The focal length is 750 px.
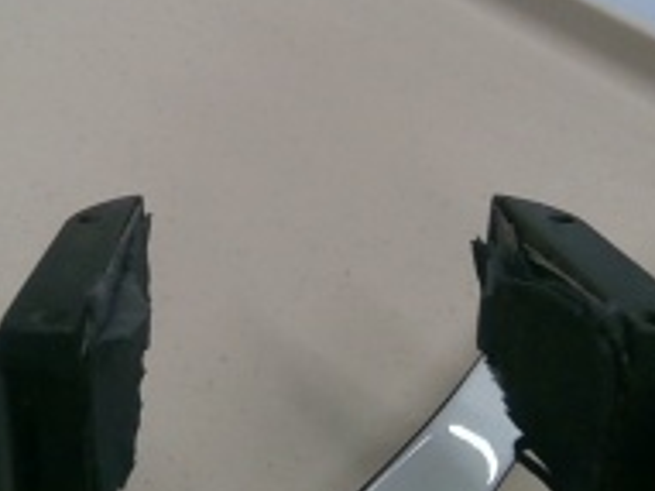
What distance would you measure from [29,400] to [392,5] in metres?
0.15

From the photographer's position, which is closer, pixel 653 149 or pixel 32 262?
pixel 32 262

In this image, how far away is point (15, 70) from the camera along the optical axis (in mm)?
178

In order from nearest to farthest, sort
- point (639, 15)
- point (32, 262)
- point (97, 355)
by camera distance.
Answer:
1. point (97, 355)
2. point (32, 262)
3. point (639, 15)

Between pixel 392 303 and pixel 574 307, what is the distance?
0.252ft

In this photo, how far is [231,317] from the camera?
153mm

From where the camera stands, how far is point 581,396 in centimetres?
8.0

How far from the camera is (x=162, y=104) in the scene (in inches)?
6.91

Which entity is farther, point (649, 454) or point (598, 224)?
point (598, 224)

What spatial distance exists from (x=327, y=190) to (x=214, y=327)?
0.04m

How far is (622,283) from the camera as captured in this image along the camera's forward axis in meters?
0.08

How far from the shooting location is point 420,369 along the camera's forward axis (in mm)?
151

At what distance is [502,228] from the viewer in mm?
98

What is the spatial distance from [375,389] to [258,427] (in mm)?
24

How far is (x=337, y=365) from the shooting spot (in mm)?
150

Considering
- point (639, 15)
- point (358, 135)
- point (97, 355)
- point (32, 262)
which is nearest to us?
point (97, 355)

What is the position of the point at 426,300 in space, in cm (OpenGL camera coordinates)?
(2.0, -1.1, -15.8)

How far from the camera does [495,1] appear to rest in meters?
0.19

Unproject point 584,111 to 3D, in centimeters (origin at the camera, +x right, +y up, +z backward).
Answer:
(6.1, 3.2, -18.3)

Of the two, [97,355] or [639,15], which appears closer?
[97,355]

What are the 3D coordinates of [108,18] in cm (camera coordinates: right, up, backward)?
(-5.7, 5.9, -18.7)

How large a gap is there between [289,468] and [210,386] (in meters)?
0.02

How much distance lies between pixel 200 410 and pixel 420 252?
5.7 centimetres
